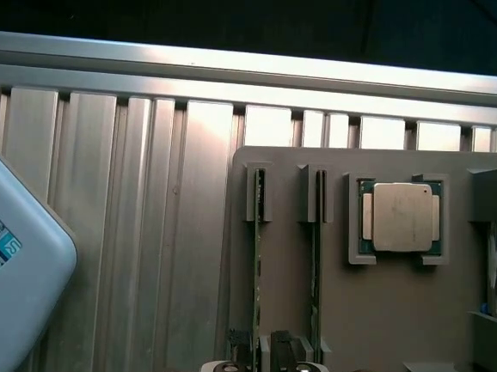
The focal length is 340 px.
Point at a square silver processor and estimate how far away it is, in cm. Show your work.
Location: (402, 205)
Endpoints: (402, 183), (402, 251)
Size in pixels = 251 - 183 = 68 px
True size ≈ 4.3 cm
Depth = focal length · true size / size in pixels = 340 · 4.3 / 68 = 21.5 cm
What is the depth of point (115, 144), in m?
0.234
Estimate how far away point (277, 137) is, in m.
0.233
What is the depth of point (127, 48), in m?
0.232
